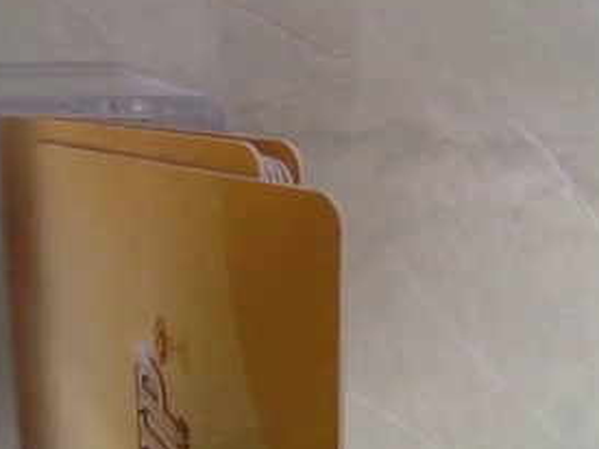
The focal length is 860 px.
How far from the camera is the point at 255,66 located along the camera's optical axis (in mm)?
157

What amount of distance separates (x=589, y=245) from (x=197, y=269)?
9.9 cm

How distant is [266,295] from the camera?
0.277ft

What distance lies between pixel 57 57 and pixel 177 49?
0.88 inches

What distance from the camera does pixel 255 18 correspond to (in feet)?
0.509

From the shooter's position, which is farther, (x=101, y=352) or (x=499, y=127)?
(x=499, y=127)

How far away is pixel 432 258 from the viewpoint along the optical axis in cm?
16.6

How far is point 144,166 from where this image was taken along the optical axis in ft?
0.326

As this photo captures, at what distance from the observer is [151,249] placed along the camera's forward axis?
0.100 m

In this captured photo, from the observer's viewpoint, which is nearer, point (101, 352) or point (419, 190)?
point (101, 352)

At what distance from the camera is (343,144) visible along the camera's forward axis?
16.0cm

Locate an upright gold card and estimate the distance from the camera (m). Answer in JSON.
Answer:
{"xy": [173, 332], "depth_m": 0.099}

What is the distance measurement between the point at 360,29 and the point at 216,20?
0.026m

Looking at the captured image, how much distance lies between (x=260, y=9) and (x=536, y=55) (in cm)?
5.1

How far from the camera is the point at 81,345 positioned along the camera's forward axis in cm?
11.8

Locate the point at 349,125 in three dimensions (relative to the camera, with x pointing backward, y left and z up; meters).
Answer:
(-0.160, -0.009, 0.019)

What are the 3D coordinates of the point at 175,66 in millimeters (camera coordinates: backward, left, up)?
(-157, 23, 29)
